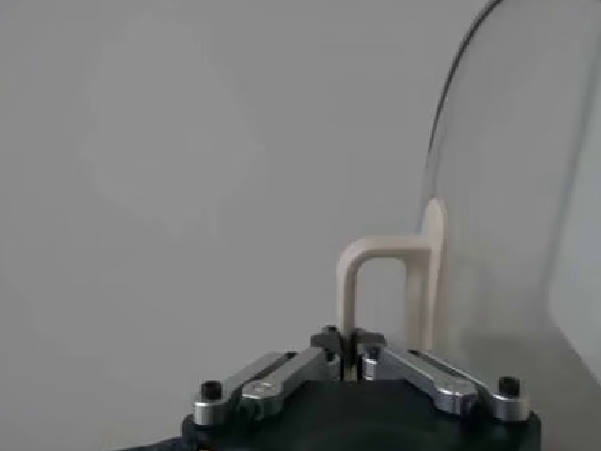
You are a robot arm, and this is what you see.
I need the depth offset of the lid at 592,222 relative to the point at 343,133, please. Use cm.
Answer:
About -9.1 cm.
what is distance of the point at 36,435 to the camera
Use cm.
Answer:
I'd estimate 79.4 cm.
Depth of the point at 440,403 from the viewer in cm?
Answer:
That's 15.4 cm.
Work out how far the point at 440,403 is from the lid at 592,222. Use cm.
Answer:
Looks like 42.1 cm.
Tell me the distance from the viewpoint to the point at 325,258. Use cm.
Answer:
Maybe 62.2 cm.
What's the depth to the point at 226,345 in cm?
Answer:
Roughly 69.2 cm.
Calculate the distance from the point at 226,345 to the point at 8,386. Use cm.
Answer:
Approximately 38.8 cm.
